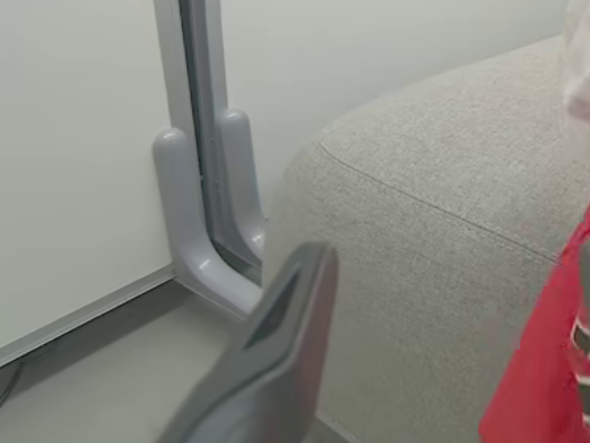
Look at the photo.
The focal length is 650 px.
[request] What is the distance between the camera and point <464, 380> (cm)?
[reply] 38 centimeters from the camera.
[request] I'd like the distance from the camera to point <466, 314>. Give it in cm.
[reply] 37 centimeters or so.
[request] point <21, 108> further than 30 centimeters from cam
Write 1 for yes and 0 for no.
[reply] 1
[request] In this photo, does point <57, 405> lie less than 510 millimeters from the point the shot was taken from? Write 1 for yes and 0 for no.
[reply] 0
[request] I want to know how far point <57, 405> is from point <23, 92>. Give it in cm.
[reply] 33 centimeters or so.
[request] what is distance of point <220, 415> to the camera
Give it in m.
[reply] About 0.08 meters.
